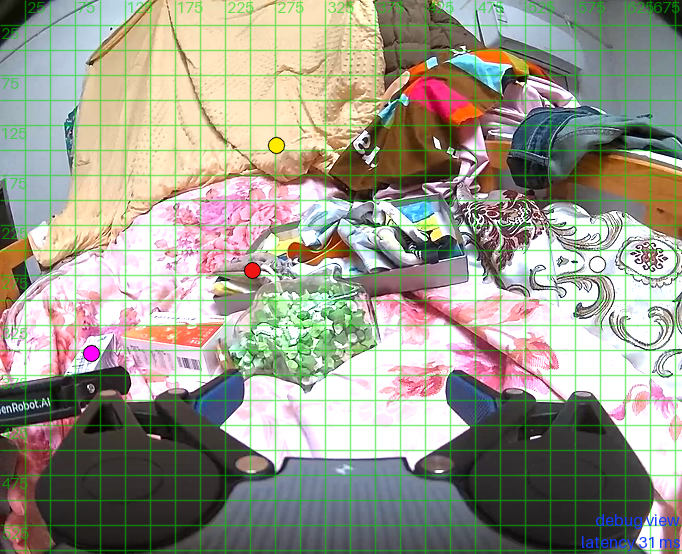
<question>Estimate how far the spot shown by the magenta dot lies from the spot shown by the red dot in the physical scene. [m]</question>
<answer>0.253 m</answer>
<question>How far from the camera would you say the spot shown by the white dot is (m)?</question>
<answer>0.261 m</answer>
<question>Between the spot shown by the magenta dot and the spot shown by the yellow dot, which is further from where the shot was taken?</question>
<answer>the spot shown by the yellow dot</answer>
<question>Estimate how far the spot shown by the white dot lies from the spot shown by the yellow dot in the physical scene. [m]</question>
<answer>0.799 m</answer>
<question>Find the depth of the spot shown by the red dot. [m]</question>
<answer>0.422 m</answer>
